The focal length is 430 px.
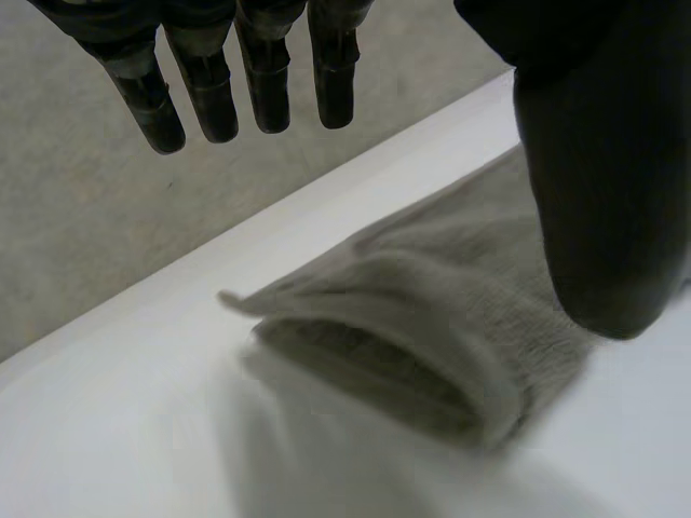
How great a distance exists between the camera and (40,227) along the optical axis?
56.2 cm

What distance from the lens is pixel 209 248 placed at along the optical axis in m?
0.62

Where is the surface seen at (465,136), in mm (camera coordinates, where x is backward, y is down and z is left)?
(-606, -181, -171)

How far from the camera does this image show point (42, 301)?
22.90 inches

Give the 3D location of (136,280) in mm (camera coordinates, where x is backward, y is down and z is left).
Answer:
(-626, 26, 312)

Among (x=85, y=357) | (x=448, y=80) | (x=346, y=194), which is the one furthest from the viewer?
(x=448, y=80)

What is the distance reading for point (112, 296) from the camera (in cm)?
61.9

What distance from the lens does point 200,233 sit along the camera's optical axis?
653mm

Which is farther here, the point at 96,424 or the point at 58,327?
the point at 58,327

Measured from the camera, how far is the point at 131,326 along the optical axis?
46.0 centimetres

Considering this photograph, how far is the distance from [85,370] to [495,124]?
0.59m

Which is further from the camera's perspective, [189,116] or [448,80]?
[448,80]

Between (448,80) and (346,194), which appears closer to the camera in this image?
(346,194)

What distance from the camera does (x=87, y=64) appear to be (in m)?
0.55

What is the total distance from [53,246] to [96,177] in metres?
0.11

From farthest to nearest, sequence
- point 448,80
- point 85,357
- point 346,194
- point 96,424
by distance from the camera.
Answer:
point 448,80, point 346,194, point 85,357, point 96,424

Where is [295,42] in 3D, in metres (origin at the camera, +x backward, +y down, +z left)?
(-0.654, -0.342, 0.080)

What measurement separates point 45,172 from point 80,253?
0.11m

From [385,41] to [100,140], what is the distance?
18.78 inches

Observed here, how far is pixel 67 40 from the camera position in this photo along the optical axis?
53.0 cm

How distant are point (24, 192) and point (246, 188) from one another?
0.29 m

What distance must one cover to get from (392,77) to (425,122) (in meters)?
0.10

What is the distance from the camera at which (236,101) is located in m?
0.63
